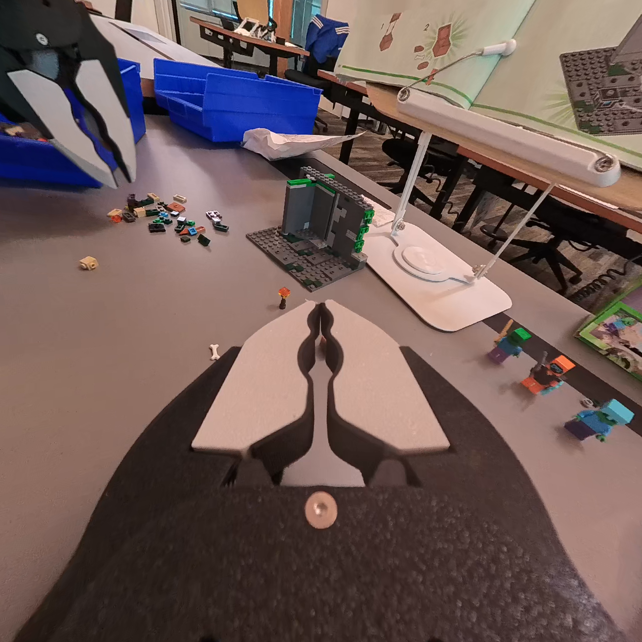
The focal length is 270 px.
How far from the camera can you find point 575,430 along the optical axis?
9.29 inches

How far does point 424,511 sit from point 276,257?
11.94 inches

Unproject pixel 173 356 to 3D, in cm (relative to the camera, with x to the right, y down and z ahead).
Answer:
(-11.7, 2.8, 21.4)

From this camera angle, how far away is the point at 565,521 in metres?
0.19

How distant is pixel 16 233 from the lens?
27.2 centimetres

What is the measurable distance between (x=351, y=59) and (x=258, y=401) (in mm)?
422

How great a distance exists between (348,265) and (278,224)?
12.5 centimetres

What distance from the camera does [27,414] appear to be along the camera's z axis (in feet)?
0.55

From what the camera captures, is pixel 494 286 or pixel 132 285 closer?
pixel 132 285

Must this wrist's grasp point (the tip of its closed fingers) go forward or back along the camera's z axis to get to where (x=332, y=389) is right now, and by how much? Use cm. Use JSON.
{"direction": "back", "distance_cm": 6.4}

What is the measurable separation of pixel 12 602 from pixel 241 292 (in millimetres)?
229

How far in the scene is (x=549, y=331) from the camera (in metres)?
0.34

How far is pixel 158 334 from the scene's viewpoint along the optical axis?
22.5 cm

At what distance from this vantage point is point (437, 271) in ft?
1.20

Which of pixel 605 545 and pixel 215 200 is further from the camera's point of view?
pixel 215 200

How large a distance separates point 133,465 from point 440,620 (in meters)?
0.06

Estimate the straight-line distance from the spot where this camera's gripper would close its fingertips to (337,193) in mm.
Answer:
227

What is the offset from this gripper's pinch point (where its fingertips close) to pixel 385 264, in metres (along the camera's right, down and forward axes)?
(0.087, -0.068, 0.221)

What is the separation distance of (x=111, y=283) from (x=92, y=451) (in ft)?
0.52

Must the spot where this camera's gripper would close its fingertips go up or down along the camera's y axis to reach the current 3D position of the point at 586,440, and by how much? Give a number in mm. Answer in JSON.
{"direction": "down", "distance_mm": 114}

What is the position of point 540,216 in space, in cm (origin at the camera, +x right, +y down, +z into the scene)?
(117.8, -56.3, 144.6)

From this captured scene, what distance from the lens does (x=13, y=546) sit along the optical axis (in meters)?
0.13

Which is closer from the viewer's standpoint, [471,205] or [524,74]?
[524,74]

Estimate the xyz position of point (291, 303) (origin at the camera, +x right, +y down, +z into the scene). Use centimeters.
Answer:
(-3.1, -1.8, 28.3)

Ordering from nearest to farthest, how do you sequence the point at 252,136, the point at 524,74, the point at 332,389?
the point at 332,389
the point at 524,74
the point at 252,136

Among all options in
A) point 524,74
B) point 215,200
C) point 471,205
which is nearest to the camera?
point 524,74

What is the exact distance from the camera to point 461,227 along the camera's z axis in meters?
1.83
